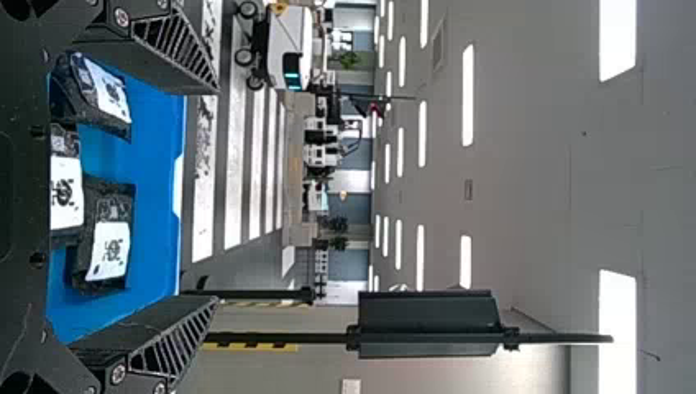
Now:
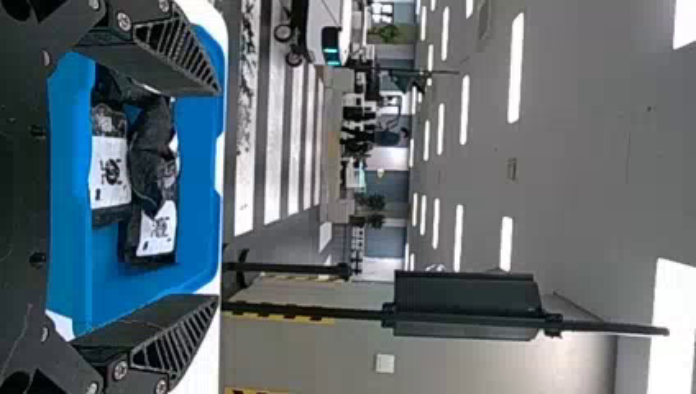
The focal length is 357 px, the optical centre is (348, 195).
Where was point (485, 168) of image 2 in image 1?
[443, 189]
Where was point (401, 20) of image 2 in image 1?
[360, 48]
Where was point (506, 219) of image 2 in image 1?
[464, 238]
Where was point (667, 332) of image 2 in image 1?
[611, 339]
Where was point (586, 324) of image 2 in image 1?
[541, 336]
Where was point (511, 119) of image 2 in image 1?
[465, 142]
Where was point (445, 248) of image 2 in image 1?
[408, 268]
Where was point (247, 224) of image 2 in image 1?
[205, 249]
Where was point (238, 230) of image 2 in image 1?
[197, 256]
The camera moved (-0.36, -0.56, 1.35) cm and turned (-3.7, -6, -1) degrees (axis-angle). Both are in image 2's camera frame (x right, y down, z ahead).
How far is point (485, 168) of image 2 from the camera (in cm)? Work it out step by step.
Same point in image 1: (443, 189)
Lens distortion: small
With the camera's turn undone = (443, 189) rotated by (3.7, 6, 1) degrees = (485, 167)
Disparity in y = 167 − 168 = -1 px, too small to triangulate
Depth ≈ 543.4 cm
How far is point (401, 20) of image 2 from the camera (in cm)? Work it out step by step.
Same point in image 1: (360, 48)
Lens distortion: small
With the camera's turn undone = (360, 48) rotated by (3.7, 6, 1) degrees = (402, 19)
Disparity in x = 402 − 401 = 1 px, too small to triangulate
Depth ≈ 1042.9 cm
